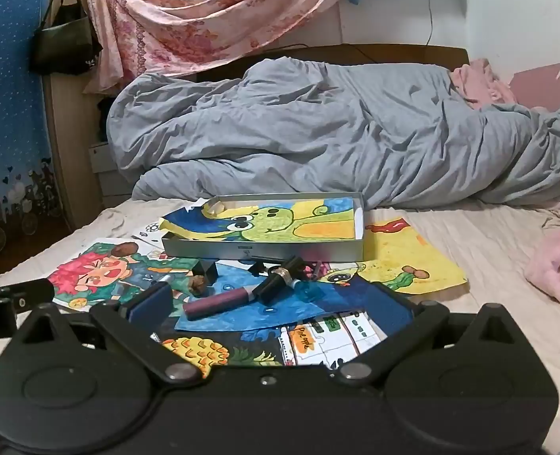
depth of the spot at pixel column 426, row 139 Close to 22.5 in.
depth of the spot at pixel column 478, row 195 Close to 22.3 in.
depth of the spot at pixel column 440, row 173 Close to 21.4 in.
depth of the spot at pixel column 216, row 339 Close to 12.1 in.
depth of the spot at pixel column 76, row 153 Close to 44.8 in.
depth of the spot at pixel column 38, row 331 Close to 2.5 in.
